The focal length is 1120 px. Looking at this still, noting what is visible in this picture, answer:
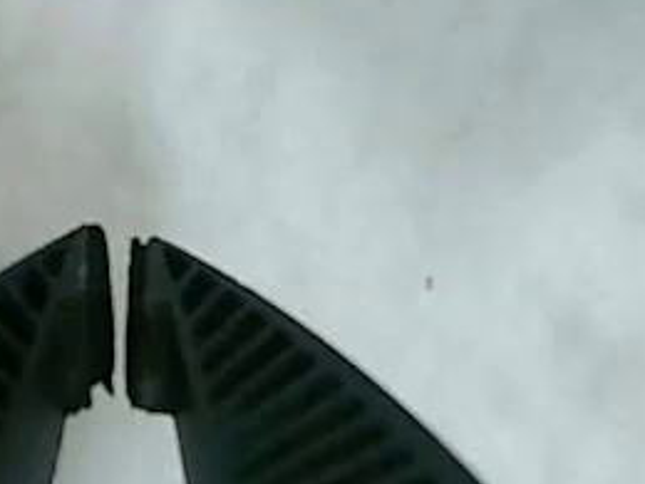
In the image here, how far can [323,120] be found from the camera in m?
0.164

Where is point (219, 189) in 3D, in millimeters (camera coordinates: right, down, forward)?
(-15, -8, 162)

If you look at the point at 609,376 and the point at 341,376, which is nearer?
the point at 341,376

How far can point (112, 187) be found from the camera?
0.522 feet

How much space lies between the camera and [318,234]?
163 mm

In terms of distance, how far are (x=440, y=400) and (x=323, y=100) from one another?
4.6cm

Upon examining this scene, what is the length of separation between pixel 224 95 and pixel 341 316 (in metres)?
0.036

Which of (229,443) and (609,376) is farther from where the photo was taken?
(609,376)

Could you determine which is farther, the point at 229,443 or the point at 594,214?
the point at 594,214

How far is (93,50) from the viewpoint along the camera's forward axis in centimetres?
16.0

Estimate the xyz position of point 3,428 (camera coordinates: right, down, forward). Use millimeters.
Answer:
(-31, 18, 107)

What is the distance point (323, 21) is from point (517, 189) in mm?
38

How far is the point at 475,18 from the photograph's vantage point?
168 millimetres

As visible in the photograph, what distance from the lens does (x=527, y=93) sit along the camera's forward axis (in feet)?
0.553

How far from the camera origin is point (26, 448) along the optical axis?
0.109 meters

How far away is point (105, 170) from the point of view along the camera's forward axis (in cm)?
15.9

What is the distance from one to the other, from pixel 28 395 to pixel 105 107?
0.192 feet

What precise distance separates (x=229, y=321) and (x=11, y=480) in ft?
0.095

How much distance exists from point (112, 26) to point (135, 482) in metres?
0.066

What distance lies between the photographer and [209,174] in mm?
161

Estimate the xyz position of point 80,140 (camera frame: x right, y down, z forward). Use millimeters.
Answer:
(-35, -15, 159)
